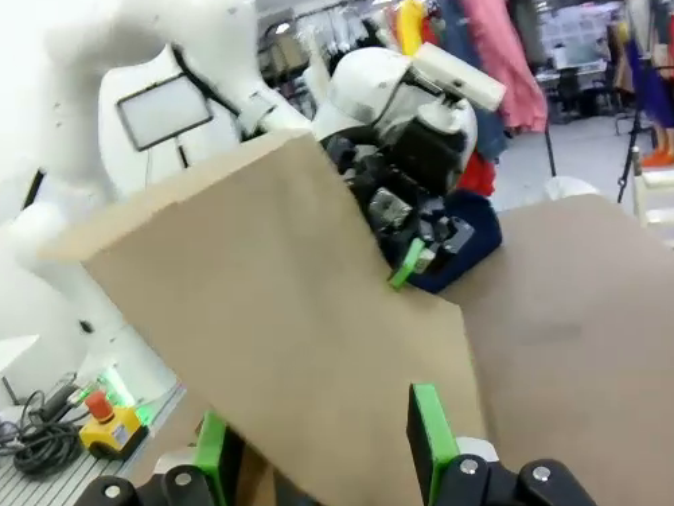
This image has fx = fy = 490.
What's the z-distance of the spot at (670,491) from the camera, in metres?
0.225 metres
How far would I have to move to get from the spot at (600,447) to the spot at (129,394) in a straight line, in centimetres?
71.9 centimetres
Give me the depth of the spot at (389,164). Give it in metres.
0.410 metres
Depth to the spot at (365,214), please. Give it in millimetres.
393 millimetres
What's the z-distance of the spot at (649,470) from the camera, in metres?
0.247 metres
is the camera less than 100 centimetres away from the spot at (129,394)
yes
